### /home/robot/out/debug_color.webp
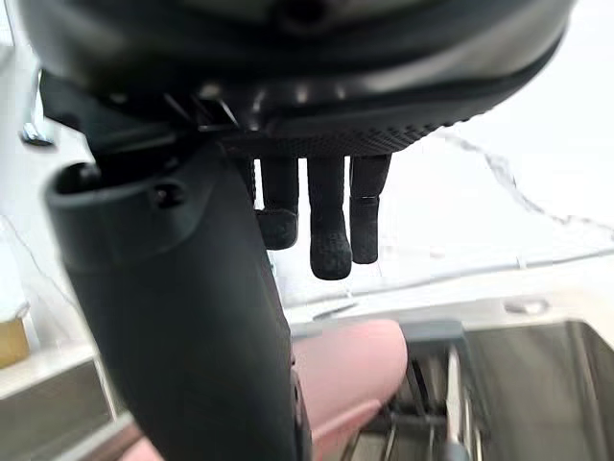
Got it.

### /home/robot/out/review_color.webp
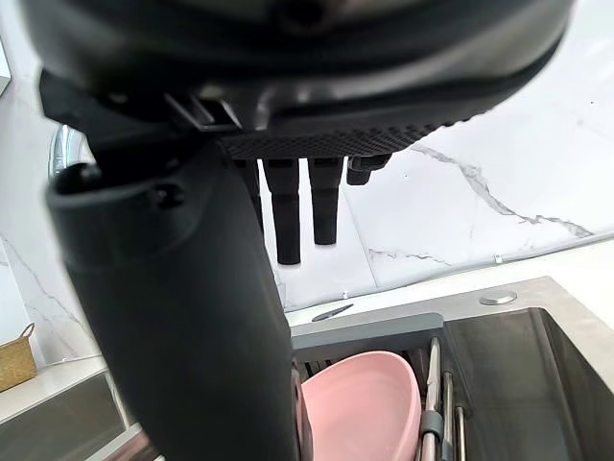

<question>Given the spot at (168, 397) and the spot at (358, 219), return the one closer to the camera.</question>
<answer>In this photo, of the spot at (168, 397) and the spot at (358, 219), the one closer to the camera is the spot at (168, 397).</answer>
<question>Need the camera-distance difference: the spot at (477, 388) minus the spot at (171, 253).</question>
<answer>Compared with the spot at (171, 253), the spot at (477, 388) is farther from the lens by 179 millimetres.</answer>
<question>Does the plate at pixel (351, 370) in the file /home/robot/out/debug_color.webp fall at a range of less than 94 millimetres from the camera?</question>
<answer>nope</answer>
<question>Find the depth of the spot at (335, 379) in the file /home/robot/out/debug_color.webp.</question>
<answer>The depth of the spot at (335, 379) in the file /home/robot/out/debug_color.webp is 183 millimetres.</answer>
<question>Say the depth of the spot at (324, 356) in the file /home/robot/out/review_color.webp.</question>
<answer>The spot at (324, 356) in the file /home/robot/out/review_color.webp has a depth from the camera of 280 millimetres.</answer>
